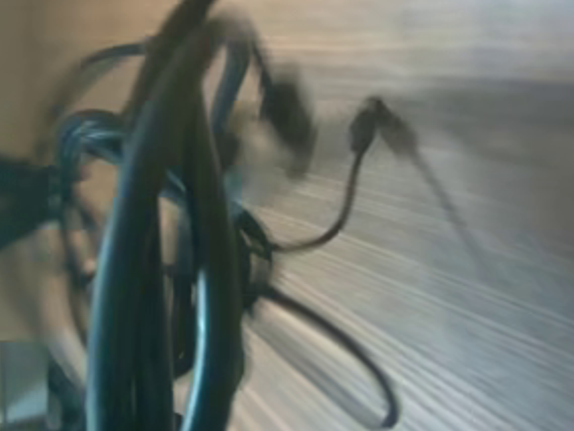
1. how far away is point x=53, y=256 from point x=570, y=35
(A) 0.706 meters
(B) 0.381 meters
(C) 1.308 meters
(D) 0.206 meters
(A) 0.706 meters
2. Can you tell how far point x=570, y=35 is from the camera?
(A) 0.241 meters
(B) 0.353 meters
(A) 0.241 meters
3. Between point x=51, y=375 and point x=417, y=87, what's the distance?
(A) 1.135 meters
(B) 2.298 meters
(B) 2.298 meters
